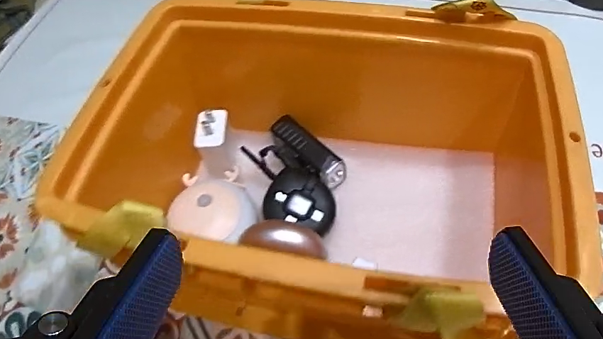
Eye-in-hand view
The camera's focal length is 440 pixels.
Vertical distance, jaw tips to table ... 19.8 centimetres
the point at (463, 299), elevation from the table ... 15.7 centimetres
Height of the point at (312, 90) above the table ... 7.2 centimetres
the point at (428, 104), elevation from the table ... 7.1 centimetres
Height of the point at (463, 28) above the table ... 14.1 centimetres
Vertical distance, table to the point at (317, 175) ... 3.6 centimetres
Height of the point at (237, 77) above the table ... 7.9 centimetres
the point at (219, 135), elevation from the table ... 5.8 centimetres
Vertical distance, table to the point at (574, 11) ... 0.0 centimetres
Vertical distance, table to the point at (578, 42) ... 0.0 centimetres
